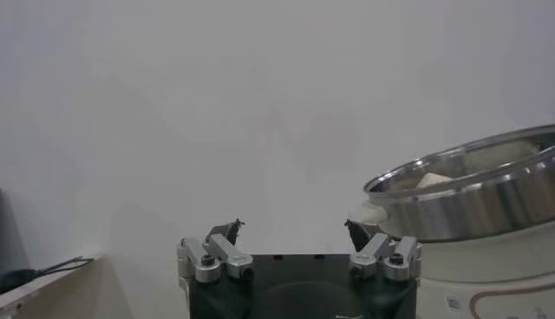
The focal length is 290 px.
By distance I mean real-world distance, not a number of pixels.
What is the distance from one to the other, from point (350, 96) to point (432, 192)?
0.33 metres

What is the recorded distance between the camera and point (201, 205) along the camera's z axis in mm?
632

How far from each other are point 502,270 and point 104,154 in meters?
0.72

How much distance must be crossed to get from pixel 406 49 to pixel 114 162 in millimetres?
680

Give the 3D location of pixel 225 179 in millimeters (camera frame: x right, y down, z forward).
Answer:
(-119, 42, 629)

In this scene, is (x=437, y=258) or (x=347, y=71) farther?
(x=347, y=71)

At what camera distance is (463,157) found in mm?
525

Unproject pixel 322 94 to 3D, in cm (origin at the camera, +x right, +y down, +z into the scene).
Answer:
(9.3, -14.3, 61.6)

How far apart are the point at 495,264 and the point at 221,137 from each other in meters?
0.51

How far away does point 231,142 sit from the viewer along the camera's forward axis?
0.62 m

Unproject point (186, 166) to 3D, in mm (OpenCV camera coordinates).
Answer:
(-203, 14, 628)

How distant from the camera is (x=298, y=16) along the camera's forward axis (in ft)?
1.99

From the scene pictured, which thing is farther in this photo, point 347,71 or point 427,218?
point 347,71

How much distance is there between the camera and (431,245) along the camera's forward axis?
34.3cm

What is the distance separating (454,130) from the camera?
0.61 meters

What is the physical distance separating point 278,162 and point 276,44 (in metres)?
0.25

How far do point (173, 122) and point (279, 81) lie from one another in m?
0.25

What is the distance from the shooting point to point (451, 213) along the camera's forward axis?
0.32m

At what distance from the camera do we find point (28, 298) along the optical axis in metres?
0.50

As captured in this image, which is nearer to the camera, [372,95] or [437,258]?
[437,258]

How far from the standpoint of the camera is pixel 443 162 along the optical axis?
0.54m
